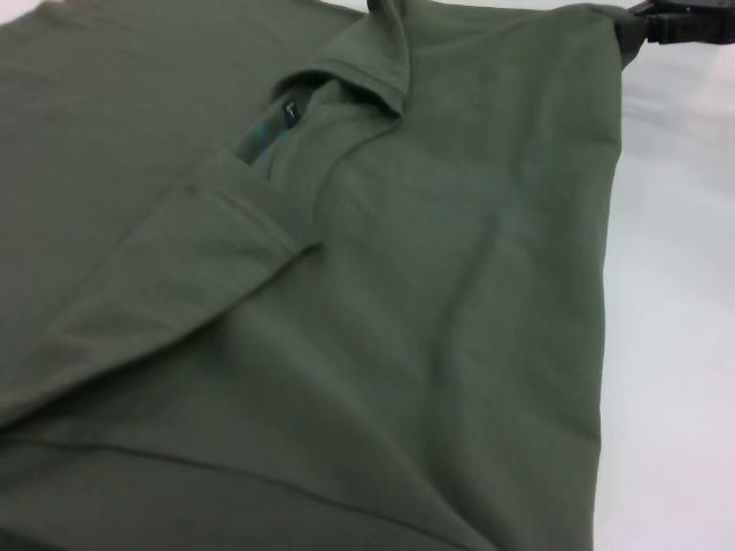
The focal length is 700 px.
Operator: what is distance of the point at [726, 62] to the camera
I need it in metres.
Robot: 0.561
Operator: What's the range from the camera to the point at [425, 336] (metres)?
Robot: 0.310
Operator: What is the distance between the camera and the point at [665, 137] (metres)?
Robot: 0.473
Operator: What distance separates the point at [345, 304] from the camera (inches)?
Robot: 12.6
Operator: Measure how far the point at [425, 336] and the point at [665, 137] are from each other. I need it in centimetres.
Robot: 26.8
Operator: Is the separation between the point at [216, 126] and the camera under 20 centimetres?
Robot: no
